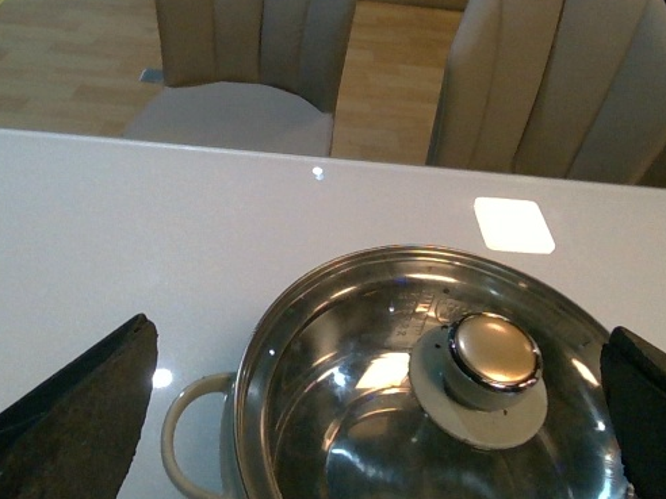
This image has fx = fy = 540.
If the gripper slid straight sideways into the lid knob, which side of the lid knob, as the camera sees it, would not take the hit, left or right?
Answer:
right
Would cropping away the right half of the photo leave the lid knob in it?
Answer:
no
